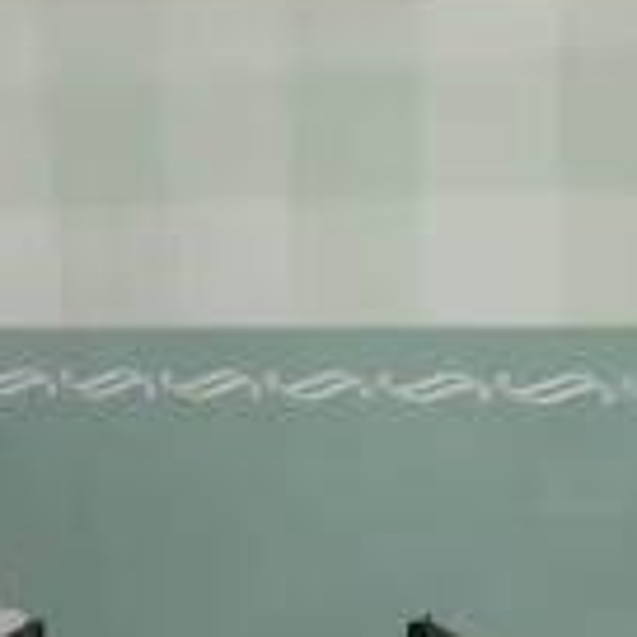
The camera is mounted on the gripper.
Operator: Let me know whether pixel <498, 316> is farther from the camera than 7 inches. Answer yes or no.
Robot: Yes
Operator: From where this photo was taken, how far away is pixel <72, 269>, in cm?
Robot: Close to 35.9 centimetres.
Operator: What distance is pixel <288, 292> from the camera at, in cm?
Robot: That's 34.8 centimetres.
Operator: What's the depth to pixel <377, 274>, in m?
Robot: Roughly 0.342 metres from the viewpoint.
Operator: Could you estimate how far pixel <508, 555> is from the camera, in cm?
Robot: Depth: 33.9 centimetres.
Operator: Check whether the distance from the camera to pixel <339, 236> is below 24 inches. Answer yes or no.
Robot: Yes
